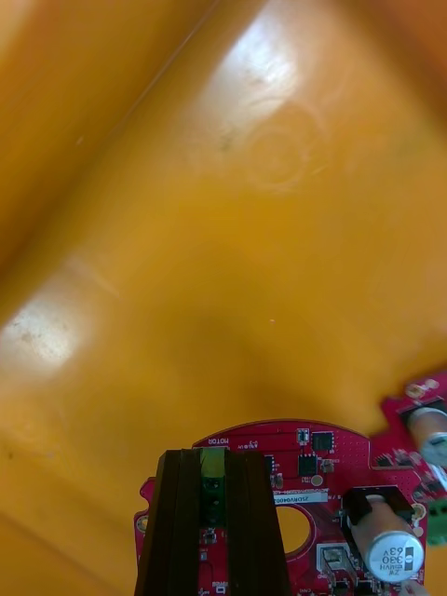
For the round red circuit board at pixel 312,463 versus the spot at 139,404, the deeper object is the spot at 139,404.
